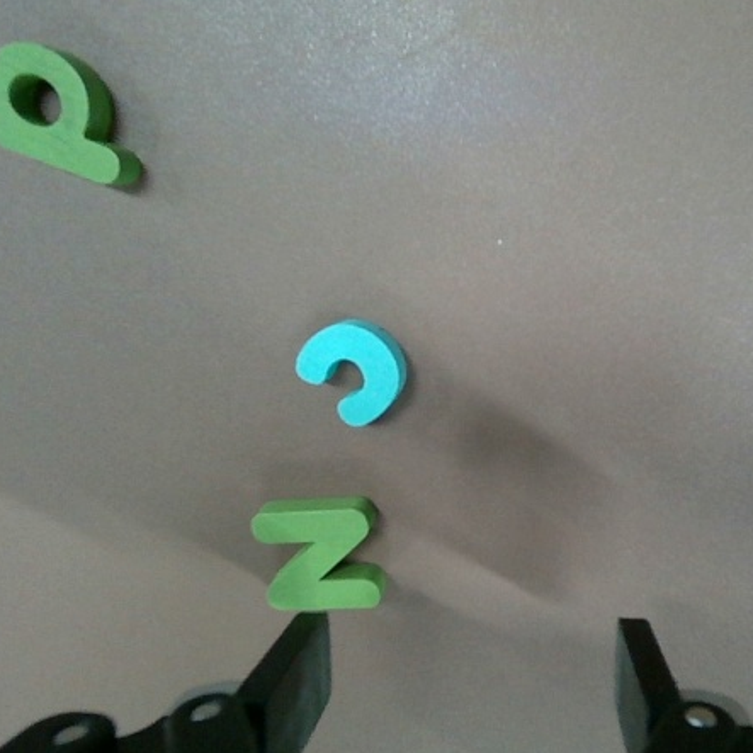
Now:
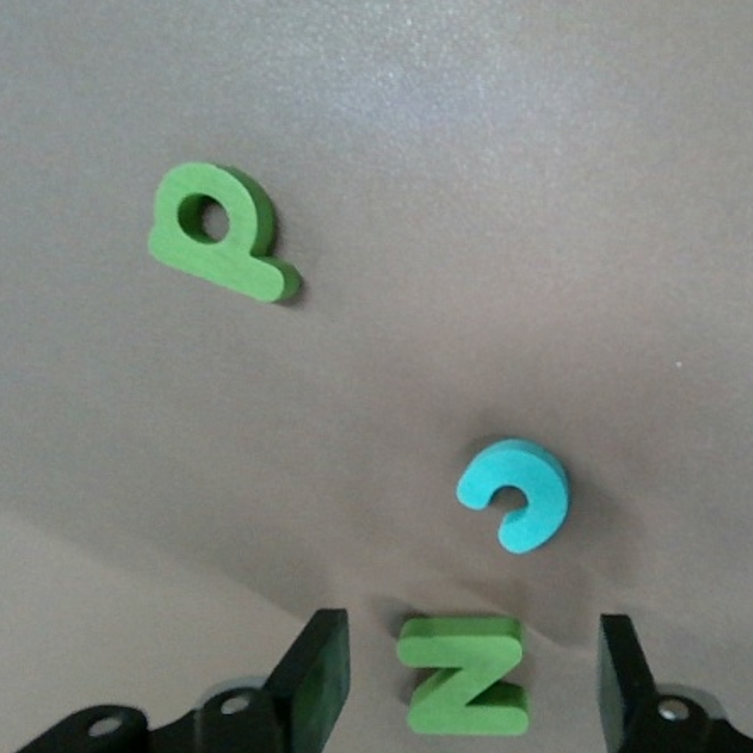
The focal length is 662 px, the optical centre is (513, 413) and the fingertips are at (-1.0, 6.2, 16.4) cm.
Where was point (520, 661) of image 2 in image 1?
[367, 534]
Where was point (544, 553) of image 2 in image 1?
[388, 431]
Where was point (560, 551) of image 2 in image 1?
[400, 428]
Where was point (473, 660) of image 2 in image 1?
[323, 534]
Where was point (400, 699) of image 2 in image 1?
[261, 579]
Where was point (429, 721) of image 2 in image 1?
[288, 597]
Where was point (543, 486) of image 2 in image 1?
[377, 362]
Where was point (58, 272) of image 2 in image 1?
out of view
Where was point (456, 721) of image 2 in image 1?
[312, 596]
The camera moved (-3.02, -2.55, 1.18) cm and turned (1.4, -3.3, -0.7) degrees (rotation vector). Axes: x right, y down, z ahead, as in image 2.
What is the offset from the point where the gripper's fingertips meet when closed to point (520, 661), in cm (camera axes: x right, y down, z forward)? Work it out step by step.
In image 1: (367, 534)
Lens distortion: small
Without the rotation = (367, 534) rotated by (-1.4, 3.3, 0.7) degrees = (404, 548)
Parallax in x = 404 - 520 = -116 px
Pixels from centre = 404 - 513 = -109 px
Depth = (focal length * move right - pixels from centre * move ahead) / parallax = (662 * (-3.02) - (-109) * 1.18) / (-116) = (-1999.24 - (-128.62)) / (-116) = -1870.62 / (-116) = 16.1 cm
Right of the camera = (x - centre x) * depth / focal length = (520 - 513) * 16.1 / 662 = 0.2 cm
Down from the camera = (y - centre y) * depth / focal length = (661 - 413) * 16.1 / 662 = 6.0 cm
Offset = (right, down, depth) - fingertips = (0.2, 6.0, 16.1) - (-1.0, 6.2, 16.4) = (1.2, -0.2, -0.3) cm
Between the fingers? yes
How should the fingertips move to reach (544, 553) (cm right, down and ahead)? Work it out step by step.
In image 1: (388, 431)
Lens distortion: small
Without the rotation = (388, 431) rotated by (-1.4, 3.3, 0.7) degrees = (427, 446)
Parallax in x = 427 - 544 = -117 px
Pixels from centre = 427 - 513 = -86 px
Depth = (focal length * move right - pixels from centre * move ahead) / parallax = (662 * (-3.02) - (-86) * 1.18) / (-117) = (-1999.24 - (-101.48)) / (-117) = -1897.76 / (-117) = 16.2 cm
Right of the camera = (x - centre x) * depth / focal length = (544 - 513) * 16.2 / 662 = 0.8 cm
Down from the camera = (y - centre y) * depth / focal length = (553 - 413) * 16.2 / 662 = 3.4 cm
Offset = (right, down, depth) - fingertips = (0.8, 3.4, 16.2) - (-1.0, 6.2, 16.4) = (1.8, -2.8, -0.2) cm
Between the fingers? no
